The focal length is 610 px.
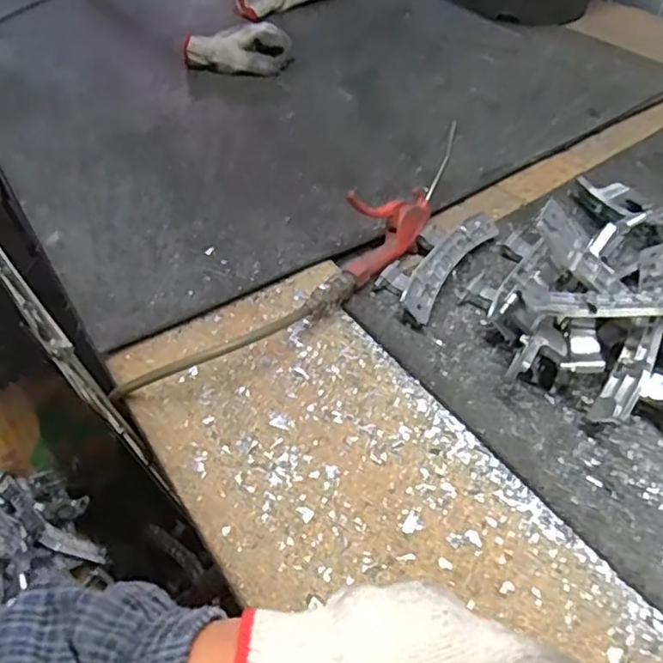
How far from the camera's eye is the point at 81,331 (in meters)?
0.545

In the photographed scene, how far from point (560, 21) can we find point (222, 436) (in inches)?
34.12

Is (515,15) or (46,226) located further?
(515,15)

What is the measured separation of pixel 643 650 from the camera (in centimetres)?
35.2

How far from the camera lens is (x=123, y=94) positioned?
860 millimetres

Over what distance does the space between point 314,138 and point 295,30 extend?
0.343 m

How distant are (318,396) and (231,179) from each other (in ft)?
1.063

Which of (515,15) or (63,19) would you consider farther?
(63,19)

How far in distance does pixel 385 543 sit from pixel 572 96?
0.643 metres

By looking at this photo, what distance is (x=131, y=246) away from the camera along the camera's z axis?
0.625 m

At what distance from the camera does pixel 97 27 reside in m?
1.027

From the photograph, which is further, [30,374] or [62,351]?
[30,374]

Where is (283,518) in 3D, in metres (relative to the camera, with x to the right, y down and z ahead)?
(-0.033, 0.127, 0.419)

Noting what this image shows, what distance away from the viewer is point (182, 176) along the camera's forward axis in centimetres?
70.3

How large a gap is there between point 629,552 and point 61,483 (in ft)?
3.210

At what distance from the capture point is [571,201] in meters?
0.642

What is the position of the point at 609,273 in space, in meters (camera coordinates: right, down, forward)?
(0.215, -0.045, 0.476)

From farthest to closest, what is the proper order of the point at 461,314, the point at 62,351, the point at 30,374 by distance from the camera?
the point at 30,374
the point at 461,314
the point at 62,351

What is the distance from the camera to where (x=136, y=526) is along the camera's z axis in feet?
3.358

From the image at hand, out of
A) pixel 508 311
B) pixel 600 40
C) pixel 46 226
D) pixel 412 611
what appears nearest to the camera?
pixel 412 611

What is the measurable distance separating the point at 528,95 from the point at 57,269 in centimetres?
60.9

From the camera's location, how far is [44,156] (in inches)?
29.97

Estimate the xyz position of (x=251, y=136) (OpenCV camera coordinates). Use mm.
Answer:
(-100, -244, 768)
